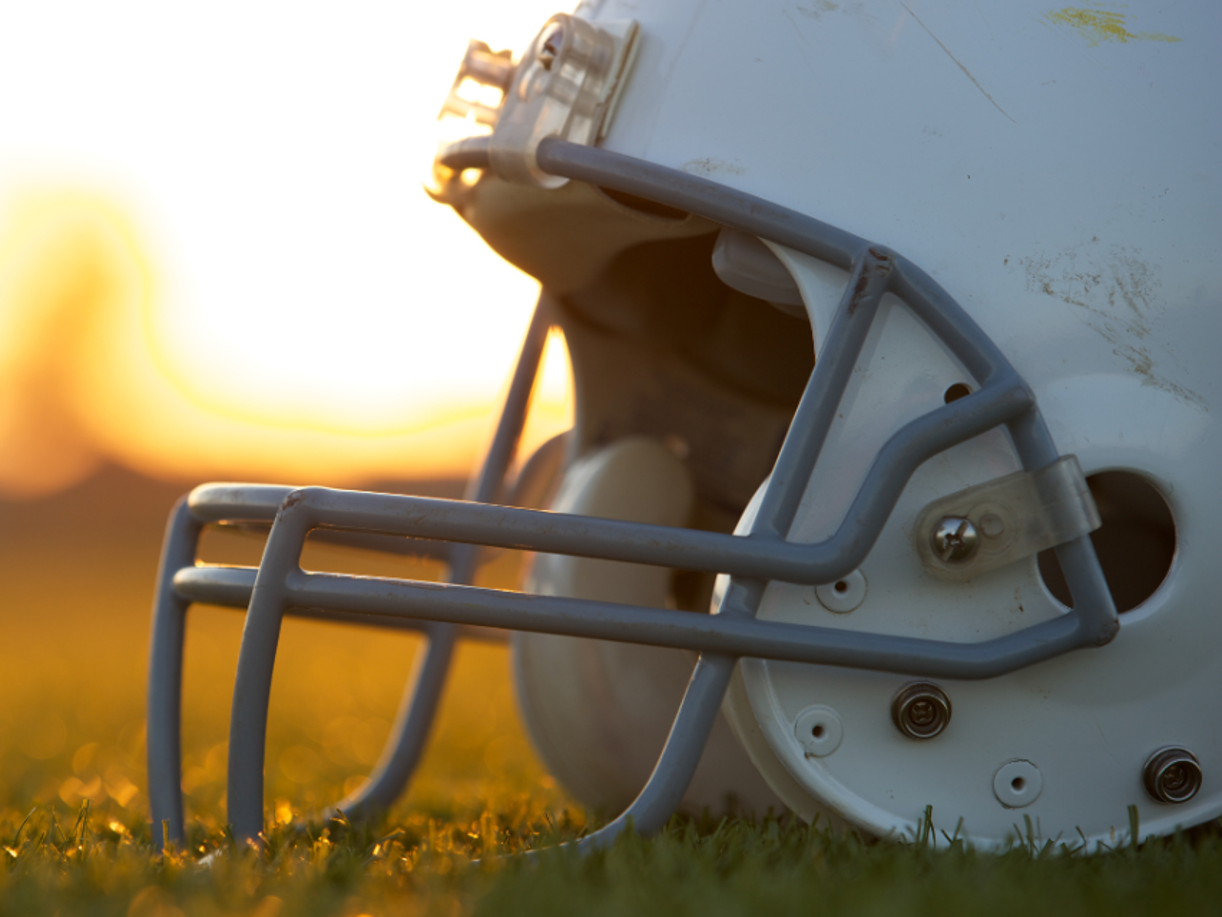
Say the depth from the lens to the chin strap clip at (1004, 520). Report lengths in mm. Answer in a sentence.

Relative to the camera, the chin strap clip at (1004, 520) sits at a depth of 459 mm.

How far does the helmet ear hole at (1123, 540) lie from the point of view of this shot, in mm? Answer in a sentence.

From the viewpoint of this photo, the helmet ear hole at (1123, 540) is 512 mm away.

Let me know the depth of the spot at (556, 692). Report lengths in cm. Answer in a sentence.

The distance between the lens and the spot at (556, 692) is 57.6 cm.

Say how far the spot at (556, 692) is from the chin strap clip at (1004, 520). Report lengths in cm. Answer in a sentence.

The estimated distance from the chin strap clip at (1004, 520) to the spot at (556, 692) is 16.3 cm.

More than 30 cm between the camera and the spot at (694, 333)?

yes

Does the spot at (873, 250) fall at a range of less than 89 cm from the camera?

yes

